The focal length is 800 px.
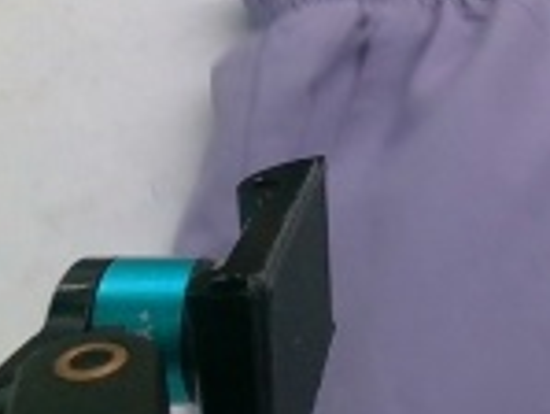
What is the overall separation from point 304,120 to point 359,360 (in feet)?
0.250

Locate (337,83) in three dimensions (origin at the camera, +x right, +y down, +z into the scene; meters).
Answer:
(0.019, -0.036, 0.237)

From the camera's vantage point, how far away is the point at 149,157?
0.230m

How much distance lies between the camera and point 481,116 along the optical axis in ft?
0.751

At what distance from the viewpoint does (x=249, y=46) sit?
0.250 meters

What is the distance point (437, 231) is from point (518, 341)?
0.126 feet

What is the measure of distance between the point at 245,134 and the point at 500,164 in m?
0.071

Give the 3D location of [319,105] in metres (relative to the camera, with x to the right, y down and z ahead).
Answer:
(0.013, -0.029, 0.232)

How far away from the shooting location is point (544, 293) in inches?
7.55

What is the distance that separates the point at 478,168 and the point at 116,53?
0.121m

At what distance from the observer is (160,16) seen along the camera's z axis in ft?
0.922

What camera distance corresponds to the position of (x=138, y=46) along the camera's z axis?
0.268m

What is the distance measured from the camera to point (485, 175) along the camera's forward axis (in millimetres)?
215

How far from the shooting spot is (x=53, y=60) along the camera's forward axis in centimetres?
26.2

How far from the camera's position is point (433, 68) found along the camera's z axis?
0.796ft

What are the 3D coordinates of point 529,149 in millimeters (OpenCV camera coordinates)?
(73, -16, 221)

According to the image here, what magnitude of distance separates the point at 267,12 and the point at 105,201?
87mm
